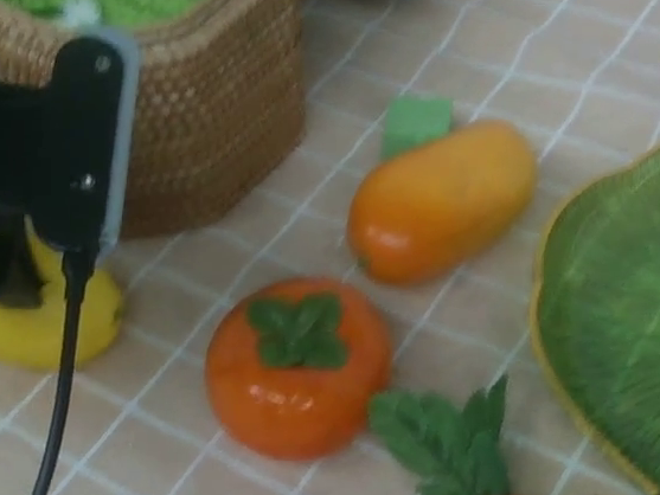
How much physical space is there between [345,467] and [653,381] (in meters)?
0.151

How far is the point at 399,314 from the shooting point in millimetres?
554

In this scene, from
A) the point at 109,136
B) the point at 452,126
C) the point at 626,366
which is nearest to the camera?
the point at 109,136

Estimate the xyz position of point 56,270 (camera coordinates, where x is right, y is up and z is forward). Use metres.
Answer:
(-0.123, -0.010, 0.474)

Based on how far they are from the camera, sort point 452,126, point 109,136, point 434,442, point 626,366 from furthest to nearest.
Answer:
point 452,126 → point 626,366 → point 434,442 → point 109,136

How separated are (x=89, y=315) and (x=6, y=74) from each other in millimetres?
131

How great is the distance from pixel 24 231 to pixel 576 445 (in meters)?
0.264

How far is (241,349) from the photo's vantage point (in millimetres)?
470

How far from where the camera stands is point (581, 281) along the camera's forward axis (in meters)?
0.544

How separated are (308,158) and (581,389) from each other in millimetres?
218

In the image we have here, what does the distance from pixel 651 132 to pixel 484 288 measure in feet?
0.515

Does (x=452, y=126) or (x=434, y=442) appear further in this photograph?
(x=452, y=126)

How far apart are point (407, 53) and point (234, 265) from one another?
0.687ft

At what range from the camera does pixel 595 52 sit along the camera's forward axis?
0.702 m

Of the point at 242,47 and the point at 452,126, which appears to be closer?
the point at 242,47

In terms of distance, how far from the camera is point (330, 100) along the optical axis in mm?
675

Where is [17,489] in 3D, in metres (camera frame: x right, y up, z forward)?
(-0.145, -0.113, 0.482)

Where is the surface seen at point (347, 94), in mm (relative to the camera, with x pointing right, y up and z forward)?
(10, 94, 678)

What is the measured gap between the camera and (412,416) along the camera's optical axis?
1.509 feet

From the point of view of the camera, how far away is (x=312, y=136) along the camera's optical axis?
65.1 centimetres

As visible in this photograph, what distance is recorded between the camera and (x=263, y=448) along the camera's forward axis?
469mm

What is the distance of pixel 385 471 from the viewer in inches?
19.22

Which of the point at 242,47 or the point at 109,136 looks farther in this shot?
the point at 242,47
